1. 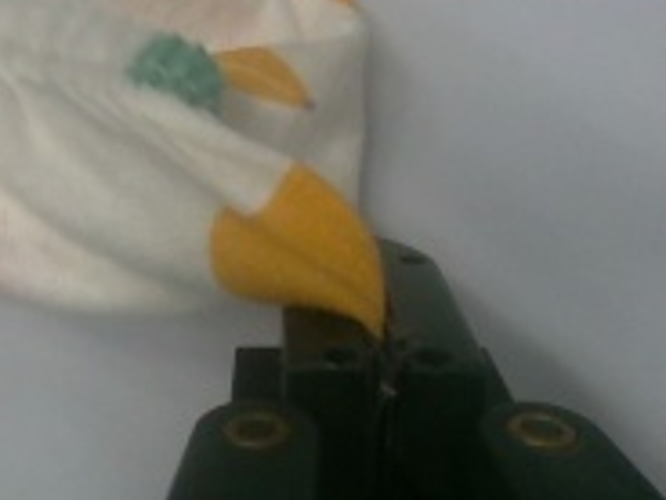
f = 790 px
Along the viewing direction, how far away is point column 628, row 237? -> The distance from the camera to point column 628, row 237 comes out to 13.9 cm.
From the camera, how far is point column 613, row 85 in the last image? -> The z-distance from the camera to point column 613, row 85 in the last image is 15.1 cm.
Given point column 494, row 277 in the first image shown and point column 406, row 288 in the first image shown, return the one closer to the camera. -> Looking at point column 494, row 277 in the first image shown and point column 406, row 288 in the first image shown, what sits nearer the lens is point column 406, row 288 in the first image shown.
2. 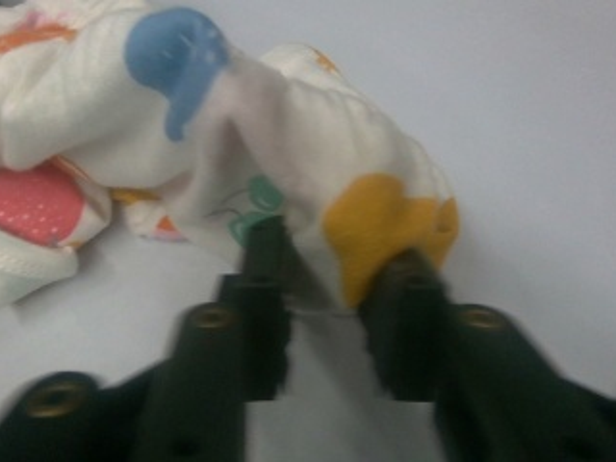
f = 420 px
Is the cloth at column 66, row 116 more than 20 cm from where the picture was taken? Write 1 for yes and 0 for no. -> 0
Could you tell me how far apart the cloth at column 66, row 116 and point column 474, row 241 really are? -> The Euclidean distance from the cloth at column 66, row 116 to point column 474, row 241 measures 12.2 cm.
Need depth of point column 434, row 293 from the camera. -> From where the picture was taken, point column 434, row 293 is about 7.5 cm away.
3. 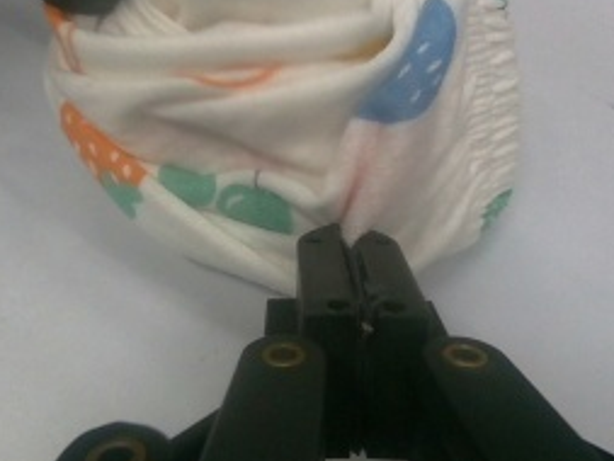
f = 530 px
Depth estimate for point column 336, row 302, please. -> Measured from the camera, point column 336, row 302 is 7.5 cm away.
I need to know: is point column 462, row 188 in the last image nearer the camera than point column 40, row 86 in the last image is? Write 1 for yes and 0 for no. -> 1
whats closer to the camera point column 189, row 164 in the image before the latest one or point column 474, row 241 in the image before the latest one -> In the depth comparison of point column 189, row 164 in the image before the latest one and point column 474, row 241 in the image before the latest one, the closer one is point column 189, row 164 in the image before the latest one.
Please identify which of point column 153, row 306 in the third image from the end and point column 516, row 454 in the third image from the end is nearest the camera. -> For point column 153, row 306 in the third image from the end versus point column 516, row 454 in the third image from the end, closer to the camera is point column 516, row 454 in the third image from the end.
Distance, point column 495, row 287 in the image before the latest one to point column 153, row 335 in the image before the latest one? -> The real-world distance between point column 495, row 287 in the image before the latest one and point column 153, row 335 in the image before the latest one is approximately 10.5 cm.
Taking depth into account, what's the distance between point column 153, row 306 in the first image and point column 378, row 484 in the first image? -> Point column 153, row 306 in the first image and point column 378, row 484 in the first image sit about 3.4 cm from each other.
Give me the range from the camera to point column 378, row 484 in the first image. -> Looking through the camera, point column 378, row 484 in the first image is about 8.0 cm away.
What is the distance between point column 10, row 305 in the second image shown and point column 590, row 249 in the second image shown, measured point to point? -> In the real scene, point column 10, row 305 in the second image shown and point column 590, row 249 in the second image shown are separated by 18.5 cm, point to point.
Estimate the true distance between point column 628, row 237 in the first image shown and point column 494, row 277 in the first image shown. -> Straight-line distance, point column 628, row 237 in the first image shown to point column 494, row 277 in the first image shown: 2.4 cm.
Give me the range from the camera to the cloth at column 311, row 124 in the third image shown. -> Relative to the camera, the cloth at column 311, row 124 in the third image shown sits at a depth of 8.2 cm.
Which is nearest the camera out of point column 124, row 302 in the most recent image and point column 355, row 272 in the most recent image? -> Between point column 355, row 272 in the most recent image and point column 124, row 302 in the most recent image, the nearer to the camera turns out to be point column 355, row 272 in the most recent image.
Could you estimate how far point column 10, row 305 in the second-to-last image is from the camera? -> Along the camera's viewing axis, point column 10, row 305 in the second-to-last image is 13.0 cm out.
